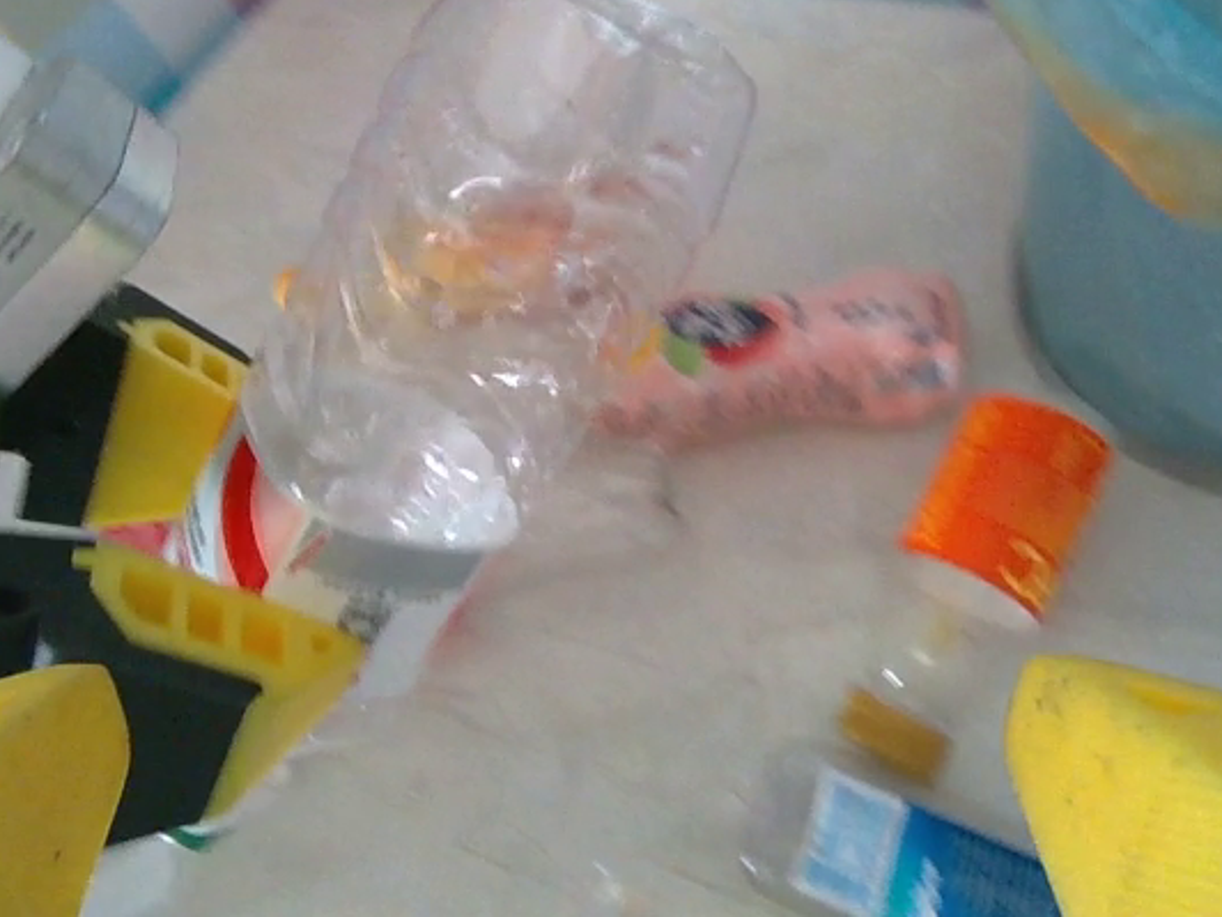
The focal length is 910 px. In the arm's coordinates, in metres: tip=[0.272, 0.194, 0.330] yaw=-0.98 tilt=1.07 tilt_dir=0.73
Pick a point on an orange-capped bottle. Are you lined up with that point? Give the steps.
Orange-capped bottle: pixel (1000, 515)
Going straight down, the gripper lands at: (769, 898)
Offset right in the picture ≈ 0.106 m
Offset up in the picture ≈ 0.119 m
Picture right, in the arm's axes = (cos(yaw), sin(yaw)) = (cos(-0.98), sin(-0.98)) = (0.557, -0.830)
Picture up, in the arm's axes = (-sin(yaw), cos(yaw)) = (0.830, 0.557)
Move = offset right × picture right + offset up × picture up = 0.106 × (0.557, -0.830) + 0.119 × (0.830, 0.557) = (0.158, -0.022) m
New position = tip + move = (0.272, 0.194) + (0.158, -0.022) = (0.430, 0.172) m
Length of the move = √(0.158² + (-0.022)²) = 0.160 m
Lined up (within 0.02 m)? 0.160 ≥ 0.02, so no
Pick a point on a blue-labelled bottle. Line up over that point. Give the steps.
Blue-labelled bottle: pixel (892, 849)
Going straight down, the gripper lands at: (769, 898)
Offset right in the picture ≈ 0.045 m
Offset up in the picture ≈ 0.010 m
Picture right, in the arm's axes = (cos(yaw), sin(yaw)) = (cos(-0.98), sin(-0.98)) = (0.557, -0.830)
Picture up, in the arm's axes = (-sin(yaw), cos(yaw)) = (0.830, 0.557)
Move = offset right × picture right + offset up × picture up = 0.045 × (0.557, -0.830) + 0.010 × (0.830, 0.557) = (0.033, -0.032) m
New position = tip + move = (0.272, 0.194) + (0.033, -0.032) = (0.305, 0.162) m
Length of the move = √(0.033² + (-0.032)²) = 0.046 m
Lined up before moving (within 0.02 m)? 0.046 ≥ 0.02, so no
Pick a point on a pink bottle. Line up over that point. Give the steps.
Pink bottle: pixel (814, 355)
Going straight down, the gripper lands at: (769, 898)
Offset right in the picture ≈ 0.052 m
Offset up in the picture ≈ 0.206 m
Picture right, in the arm's axes = (cos(yaw), sin(yaw)) = (cos(-0.98), sin(-0.98)) = (0.557, -0.830)
Picture up, in the arm's axes = (-sin(yaw), cos(yaw)) = (0.830, 0.557)
Move = offset right × picture right + offset up × picture up = 0.052 × (0.557, -0.830) + 0.206 × (0.830, 0.557) = (0.200, 0.072) m
New position = tip + move = (0.272, 0.194) + (0.200, 0.072) = (0.472, 0.266) m
Length of the move = √(0.200² + 0.072²) = 0.213 m
Lined up before moving (within 0.02 m)? 0.213 ≥ 0.02, so no
